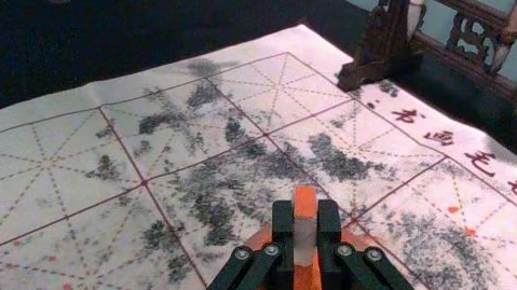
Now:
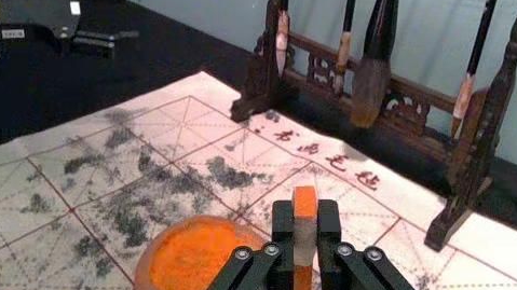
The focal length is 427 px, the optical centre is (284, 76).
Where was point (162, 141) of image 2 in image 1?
[254, 105]
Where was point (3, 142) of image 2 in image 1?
[77, 86]
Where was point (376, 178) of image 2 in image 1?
out of view
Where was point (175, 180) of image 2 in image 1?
[270, 159]
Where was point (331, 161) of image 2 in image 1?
[473, 159]
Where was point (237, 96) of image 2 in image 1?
[347, 59]
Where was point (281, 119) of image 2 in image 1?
[400, 93]
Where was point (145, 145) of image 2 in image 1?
[234, 107]
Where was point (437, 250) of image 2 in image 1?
out of view
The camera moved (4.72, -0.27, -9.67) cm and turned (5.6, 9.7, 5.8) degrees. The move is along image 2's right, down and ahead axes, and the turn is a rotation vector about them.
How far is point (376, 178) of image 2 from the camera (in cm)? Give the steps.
Same point in image 1: out of view, so can't triangulate
Depth: about 41.1 cm
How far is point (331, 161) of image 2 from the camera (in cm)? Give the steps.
Same point in image 1: (473, 159)
Lens distortion: small
Corrected for the turn = (473, 159) rotated by (-5.6, -9.7, -5.8) degrees = (404, 182)
Shift in x = 404 - 331 = 73 px
Pixels from centre = 404 - 284 = 120 px
Depth = (focal length * move right - pixels from centre * move ahead) / shift = (427 * 4.72 - 120 * (-9.67)) / 73 = (2015.44 - (-1160.4)) / 73 = 3175.84 / 73 = 43.5 cm
